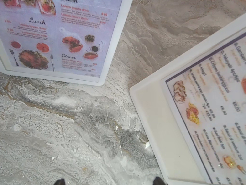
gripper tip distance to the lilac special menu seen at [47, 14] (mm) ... 164
